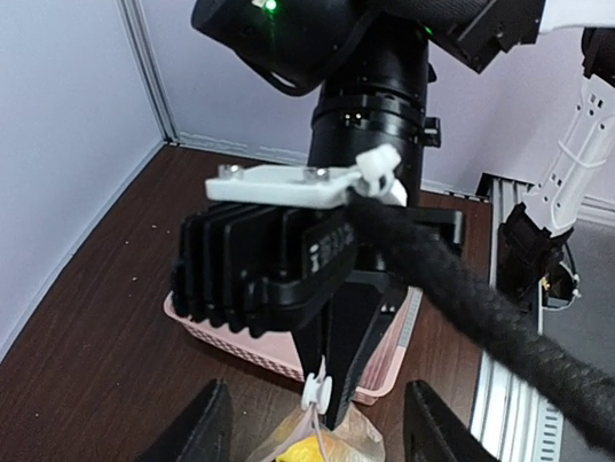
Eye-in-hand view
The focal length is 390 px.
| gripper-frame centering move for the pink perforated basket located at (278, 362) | Left by 41 mm; down by 243 mm. |
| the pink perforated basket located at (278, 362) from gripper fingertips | 336 mm. |
